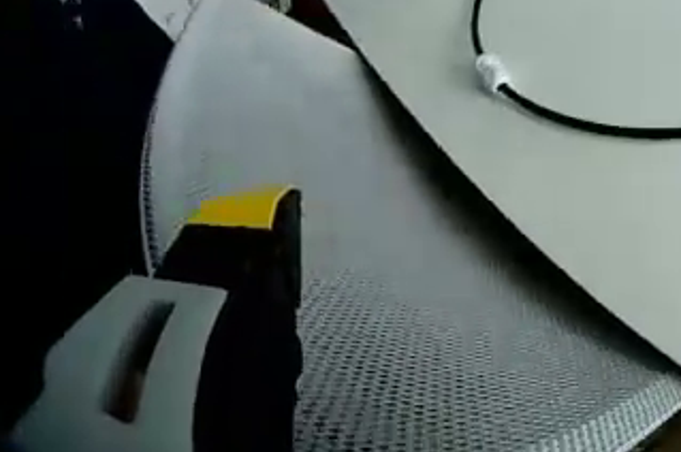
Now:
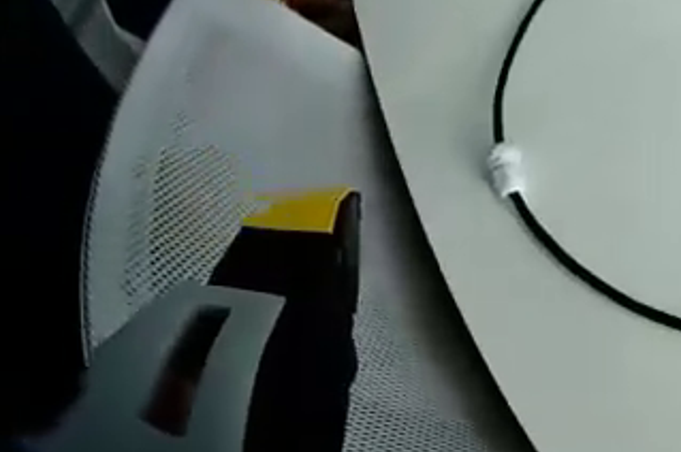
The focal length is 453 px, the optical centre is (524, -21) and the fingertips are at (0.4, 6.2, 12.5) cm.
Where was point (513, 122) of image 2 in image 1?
[490, 47]
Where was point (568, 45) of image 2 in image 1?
out of view
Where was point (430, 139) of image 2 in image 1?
[425, 81]
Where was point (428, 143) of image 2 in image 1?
[424, 85]
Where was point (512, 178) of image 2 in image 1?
[498, 74]
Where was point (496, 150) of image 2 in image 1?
[480, 58]
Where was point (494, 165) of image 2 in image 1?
[481, 68]
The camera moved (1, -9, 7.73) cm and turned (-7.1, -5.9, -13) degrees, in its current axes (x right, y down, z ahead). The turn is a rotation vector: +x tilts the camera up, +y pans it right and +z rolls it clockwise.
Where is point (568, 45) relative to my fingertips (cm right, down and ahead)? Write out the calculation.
Same point in image 1: out of view, so can't triangulate
Depth by eye ≈ 33.2 cm
Right of the camera = (x − centre x) × depth / focal length = (568 − 524) × 33.2 / 453 = 3.2 cm
Down from the camera = (y − centre y) × depth / focal length = (45 − (-21)) × 33.2 / 453 = 4.8 cm
Offset = (right, down, depth) − fingertips = (3.2, 4.8, 33.2) − (0.4, 6.2, 12.5) = (2.8, -1.4, 20.7) cm
Between the fingers? no
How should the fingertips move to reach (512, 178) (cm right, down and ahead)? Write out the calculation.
Same point in image 1: (498, 74)
Lens distortion: too large to triangulate
Depth by eye ≈ 25.2 cm
Right of the camera ≈ -0.7 cm
Down from the camera ≈ 11.9 cm
Offset = (right, down, depth) − fingertips = (-0.7, 11.9, 25.2) − (0.4, 6.2, 12.5) = (-1.1, 5.7, 12.7) cm
Between the fingers? no
